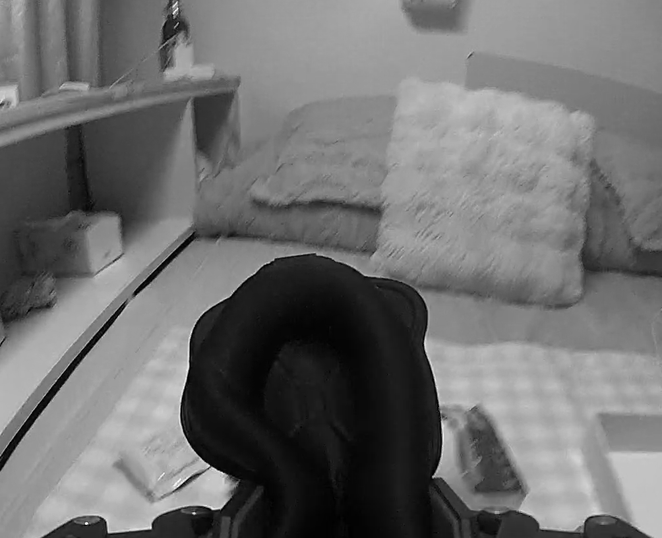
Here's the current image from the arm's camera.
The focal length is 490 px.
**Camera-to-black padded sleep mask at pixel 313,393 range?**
about 6.1in

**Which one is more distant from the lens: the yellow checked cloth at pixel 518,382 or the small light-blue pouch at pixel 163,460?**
the yellow checked cloth

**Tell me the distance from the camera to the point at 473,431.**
about 15.8in

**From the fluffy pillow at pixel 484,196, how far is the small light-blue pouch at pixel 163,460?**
about 24.6in

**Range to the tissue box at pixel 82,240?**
about 28.0in

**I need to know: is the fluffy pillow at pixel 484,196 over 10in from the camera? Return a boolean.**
true

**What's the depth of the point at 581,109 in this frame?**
about 46.1in

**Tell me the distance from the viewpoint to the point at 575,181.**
about 30.4in

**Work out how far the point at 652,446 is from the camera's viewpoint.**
about 16.8in

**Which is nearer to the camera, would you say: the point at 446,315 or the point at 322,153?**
the point at 446,315

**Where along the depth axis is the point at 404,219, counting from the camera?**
about 32.8in

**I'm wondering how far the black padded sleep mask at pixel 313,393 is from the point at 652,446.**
about 18.4in

